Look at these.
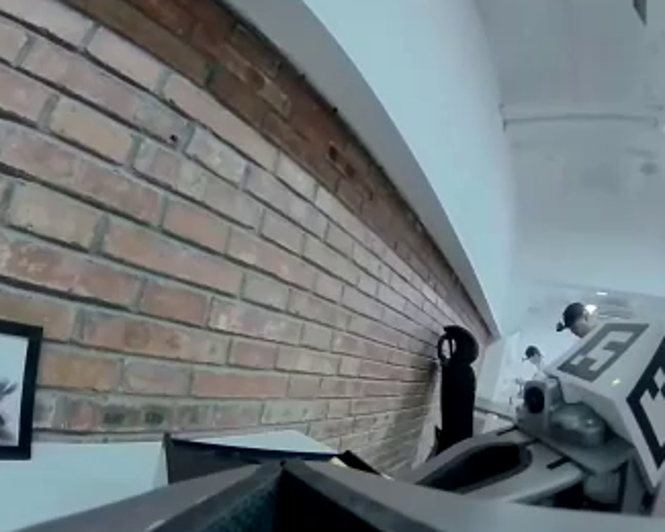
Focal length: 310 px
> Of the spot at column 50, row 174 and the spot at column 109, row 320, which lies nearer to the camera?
The spot at column 50, row 174
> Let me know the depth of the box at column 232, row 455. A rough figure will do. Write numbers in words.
Two hundred seventy-eight millimetres
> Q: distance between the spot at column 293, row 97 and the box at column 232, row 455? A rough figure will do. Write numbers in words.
Six hundred twenty-three millimetres
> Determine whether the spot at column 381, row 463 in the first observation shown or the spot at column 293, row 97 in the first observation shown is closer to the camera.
The spot at column 293, row 97 in the first observation shown
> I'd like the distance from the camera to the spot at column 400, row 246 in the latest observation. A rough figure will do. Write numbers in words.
One thousand twenty-six millimetres
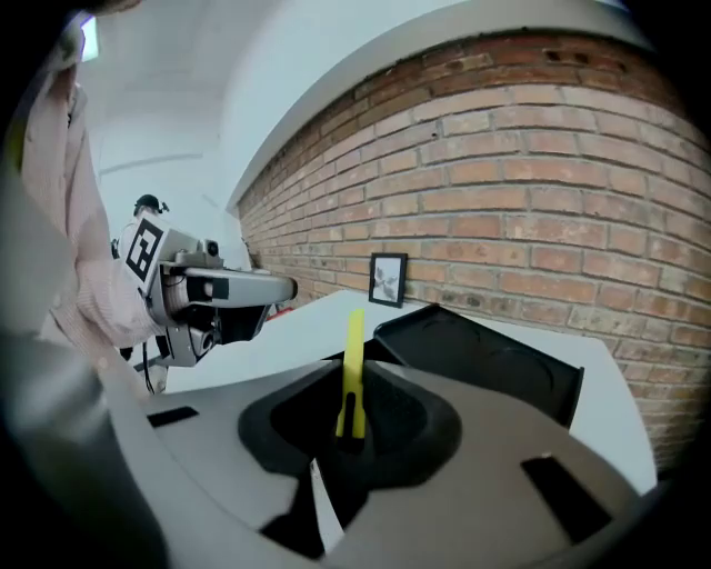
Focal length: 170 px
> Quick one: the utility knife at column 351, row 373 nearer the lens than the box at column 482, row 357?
Yes
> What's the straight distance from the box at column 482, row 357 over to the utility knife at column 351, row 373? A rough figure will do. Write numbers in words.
One hundred sixty-four millimetres
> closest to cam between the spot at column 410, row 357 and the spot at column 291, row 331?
The spot at column 410, row 357
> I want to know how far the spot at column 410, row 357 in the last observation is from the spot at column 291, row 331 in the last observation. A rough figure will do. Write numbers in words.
Three hundred sixteen millimetres
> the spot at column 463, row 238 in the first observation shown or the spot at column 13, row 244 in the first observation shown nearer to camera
The spot at column 13, row 244 in the first observation shown
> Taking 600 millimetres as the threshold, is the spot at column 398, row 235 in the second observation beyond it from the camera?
No
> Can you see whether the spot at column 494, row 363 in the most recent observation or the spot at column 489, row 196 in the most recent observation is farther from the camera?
The spot at column 489, row 196 in the most recent observation
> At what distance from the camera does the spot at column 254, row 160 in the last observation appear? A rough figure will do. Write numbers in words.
Six hundred ninety-seven millimetres
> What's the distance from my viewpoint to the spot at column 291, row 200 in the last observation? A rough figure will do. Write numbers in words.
Seven hundred sixty millimetres
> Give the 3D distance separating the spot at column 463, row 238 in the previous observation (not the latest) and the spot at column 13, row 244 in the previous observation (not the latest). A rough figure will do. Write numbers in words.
One thousand two hundred fifty-nine millimetres
